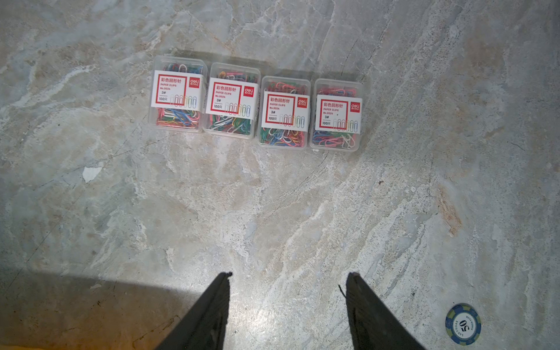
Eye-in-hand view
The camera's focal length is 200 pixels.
> Moving forward 16 centimetres along where it's aimed, does the hand stay short of the poker chip at (463, 324)? Answer yes or no.
no
> Is the poker chip at (463, 324) positioned to the left or right of the gripper in this frame?
right
> How much higher or lower than the tool line is the poker chip at (463, 324), as seen by the wrist camera (cm)? Number only. Use signs: + is down.
15.5
